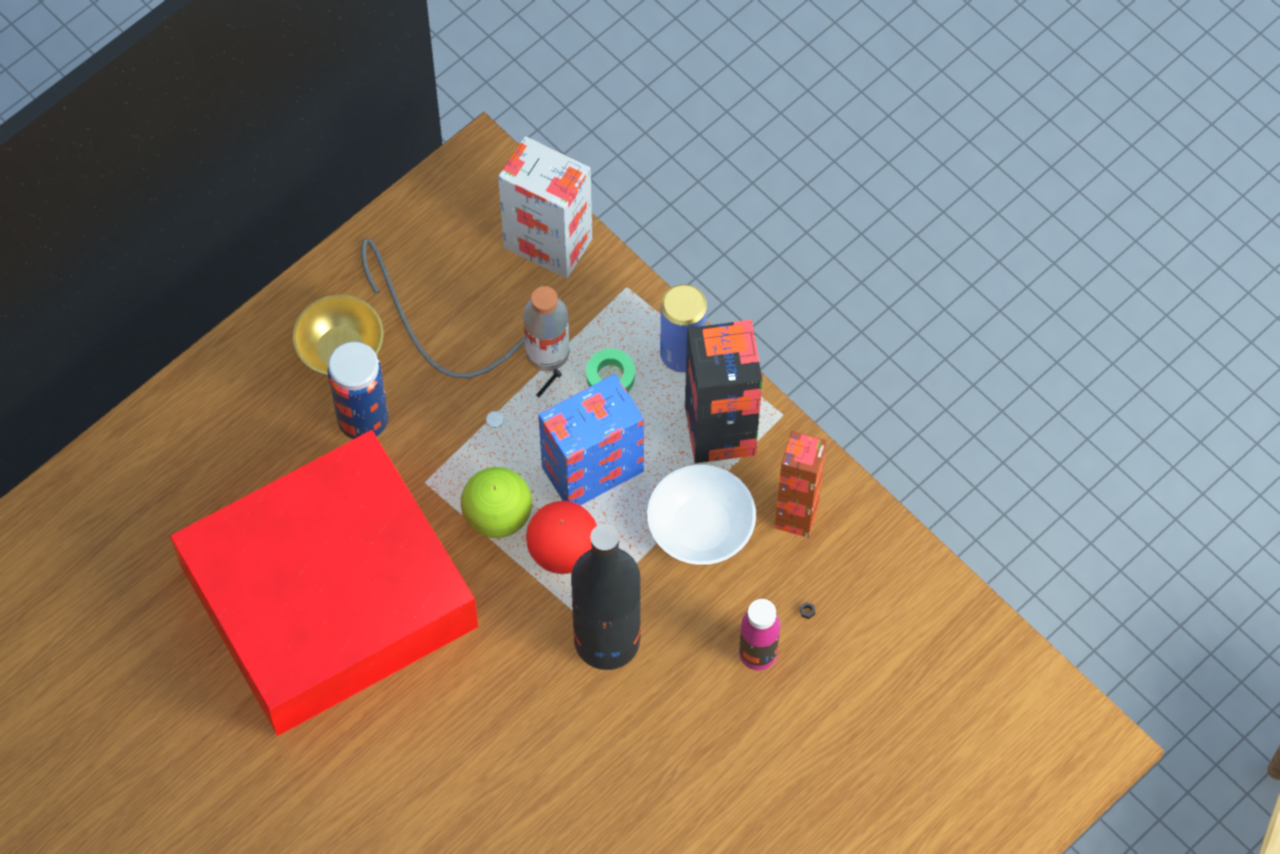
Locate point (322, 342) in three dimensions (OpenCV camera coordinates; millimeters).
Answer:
(-378, -101, 3793)

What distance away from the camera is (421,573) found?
3577 mm

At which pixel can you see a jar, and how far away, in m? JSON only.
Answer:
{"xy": [357, 390], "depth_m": 3.621}

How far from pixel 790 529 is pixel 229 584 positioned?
0.647m

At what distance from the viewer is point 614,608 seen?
3.455 m

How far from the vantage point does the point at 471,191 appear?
12.742ft

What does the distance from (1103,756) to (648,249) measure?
135.5 cm

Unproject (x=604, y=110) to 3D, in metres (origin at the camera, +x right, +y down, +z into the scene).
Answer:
(-0.053, -0.474, 4.765)

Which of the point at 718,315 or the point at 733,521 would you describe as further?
the point at 718,315

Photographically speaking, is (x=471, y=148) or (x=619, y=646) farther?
(x=471, y=148)

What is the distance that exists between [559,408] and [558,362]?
18.1 cm

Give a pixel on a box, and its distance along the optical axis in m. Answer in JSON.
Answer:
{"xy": [722, 391], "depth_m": 3.560}

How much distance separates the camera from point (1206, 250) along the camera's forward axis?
466.8 cm

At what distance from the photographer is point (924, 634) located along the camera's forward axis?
3.643m

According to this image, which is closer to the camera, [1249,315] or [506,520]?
[506,520]

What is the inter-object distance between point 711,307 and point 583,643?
114.4 centimetres

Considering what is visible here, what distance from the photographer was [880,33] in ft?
15.822

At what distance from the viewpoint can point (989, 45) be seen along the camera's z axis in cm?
481.4

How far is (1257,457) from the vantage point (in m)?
4.528
